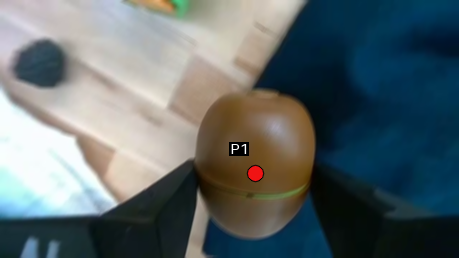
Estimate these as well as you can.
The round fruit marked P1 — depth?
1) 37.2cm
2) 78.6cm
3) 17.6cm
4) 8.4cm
4
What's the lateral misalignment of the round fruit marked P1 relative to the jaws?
0.3cm to the left
